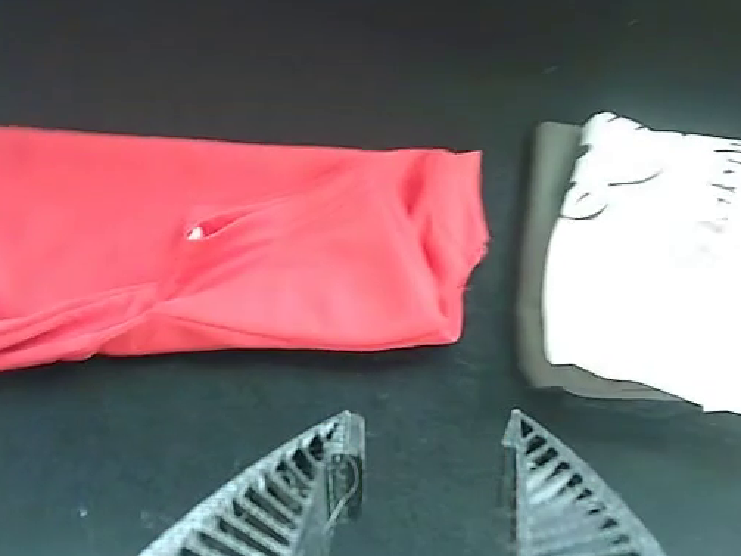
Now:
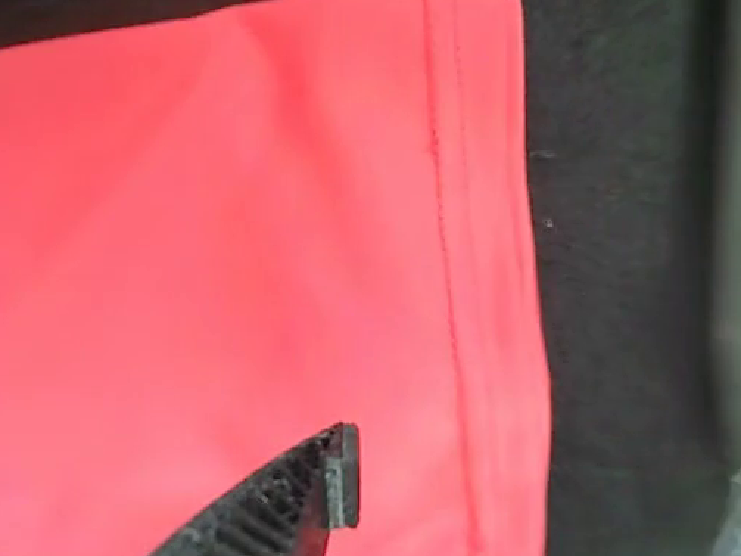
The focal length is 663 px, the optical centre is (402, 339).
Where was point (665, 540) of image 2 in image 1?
[487, 416]
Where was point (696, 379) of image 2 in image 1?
[507, 335]
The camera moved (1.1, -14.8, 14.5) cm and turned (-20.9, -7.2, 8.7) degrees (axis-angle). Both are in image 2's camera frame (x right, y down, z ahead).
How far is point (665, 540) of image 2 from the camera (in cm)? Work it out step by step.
Same point in image 1: (487, 416)
Lens distortion: small
Without the rotation = (487, 416) rotated by (20.9, 7.2, -8.7) degrees = (570, 148)
Parallax in y = 148 - 540 = -392 px
Pixels from centre = 148 - 339 = -191 px
Depth = (focal length * move down - pixels from centre * move ahead) / parallax = (663 * (-14.8) - (-191) * 14.5) / (-392) = (-9812.4 - (-2769.5)) / (-392) = -7042.9 / (-392) = 18.0 cm
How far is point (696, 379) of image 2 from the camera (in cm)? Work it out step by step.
Same point in image 1: (507, 335)
Lens distortion: small
Without the rotation = (507, 335) rotated by (20.9, 7.2, -8.7) degrees = (585, 53)
Parallax in y = 53 - 379 = -326 px
Pixels from centre = 53 - 339 = -286 px
Depth = (focal length * move down - pixels from centre * move ahead) / parallax = (663 * (-14.8) - (-286) * 14.5) / (-326) = (-9812.4 - (-4147)) / (-326) = -5665.4 / (-326) = 17.4 cm
